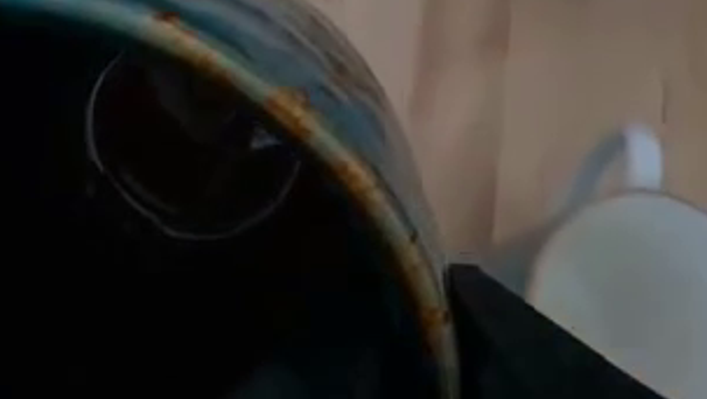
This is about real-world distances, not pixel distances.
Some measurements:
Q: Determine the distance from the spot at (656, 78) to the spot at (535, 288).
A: ~21.5 cm.
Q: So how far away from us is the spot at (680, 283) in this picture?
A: ~27.9 cm.
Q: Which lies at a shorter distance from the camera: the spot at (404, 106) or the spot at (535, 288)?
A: The spot at (535, 288).
